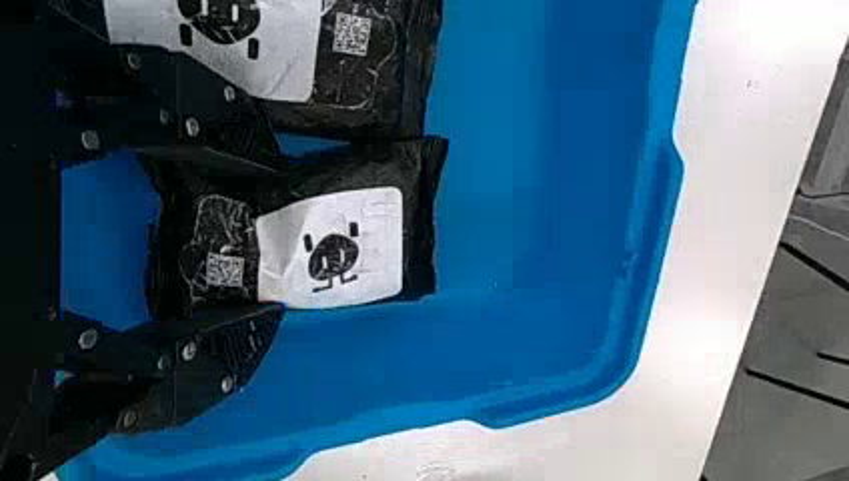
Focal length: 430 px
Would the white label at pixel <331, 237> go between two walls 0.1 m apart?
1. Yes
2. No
1.
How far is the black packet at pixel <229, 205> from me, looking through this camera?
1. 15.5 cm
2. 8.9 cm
1.
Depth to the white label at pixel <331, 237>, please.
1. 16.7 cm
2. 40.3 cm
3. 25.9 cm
1.
